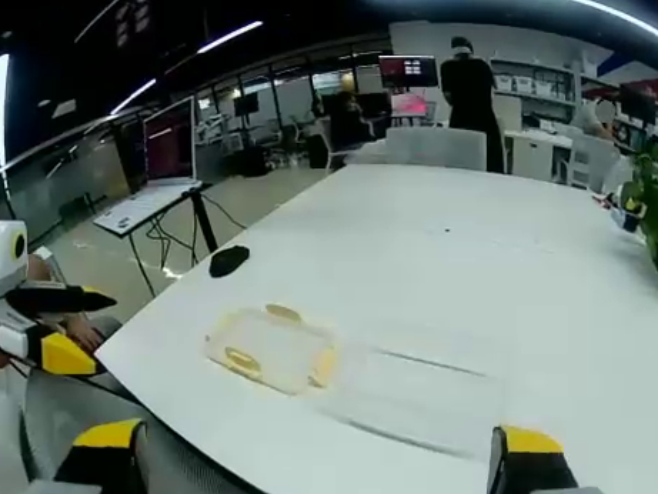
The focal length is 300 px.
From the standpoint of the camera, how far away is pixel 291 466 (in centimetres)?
23.6

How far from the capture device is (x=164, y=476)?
0.219 m

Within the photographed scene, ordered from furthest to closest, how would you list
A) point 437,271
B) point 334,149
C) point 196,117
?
point 334,149 → point 196,117 → point 437,271

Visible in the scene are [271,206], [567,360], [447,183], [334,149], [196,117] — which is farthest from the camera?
[271,206]

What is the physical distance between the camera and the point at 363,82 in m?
4.453

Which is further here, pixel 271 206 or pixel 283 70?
pixel 283 70

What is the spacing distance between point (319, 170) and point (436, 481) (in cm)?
437.0

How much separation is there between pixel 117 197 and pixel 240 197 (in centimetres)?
301.5

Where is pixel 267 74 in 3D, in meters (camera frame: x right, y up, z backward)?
(-1.047, 3.134, -4.708)

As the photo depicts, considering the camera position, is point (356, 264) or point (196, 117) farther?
point (196, 117)

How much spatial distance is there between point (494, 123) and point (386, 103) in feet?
4.231

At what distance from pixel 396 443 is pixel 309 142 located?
14.872 feet

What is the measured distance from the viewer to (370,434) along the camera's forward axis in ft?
0.853

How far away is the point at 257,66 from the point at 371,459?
227.61 inches

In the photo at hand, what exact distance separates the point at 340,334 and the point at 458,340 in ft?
0.533

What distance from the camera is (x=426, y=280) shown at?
48.6 centimetres

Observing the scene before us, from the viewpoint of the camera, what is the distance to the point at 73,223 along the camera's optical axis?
13.133 ft

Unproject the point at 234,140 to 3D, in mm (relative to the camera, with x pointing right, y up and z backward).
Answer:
(-1669, 1963, -5033)

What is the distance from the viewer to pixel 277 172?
464.2 cm

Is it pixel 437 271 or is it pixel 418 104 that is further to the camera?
pixel 418 104

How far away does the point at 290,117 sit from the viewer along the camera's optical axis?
196.29 inches

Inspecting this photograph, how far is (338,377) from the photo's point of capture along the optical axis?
33.3cm

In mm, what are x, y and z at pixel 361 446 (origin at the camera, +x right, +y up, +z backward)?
(35, -196, -250)
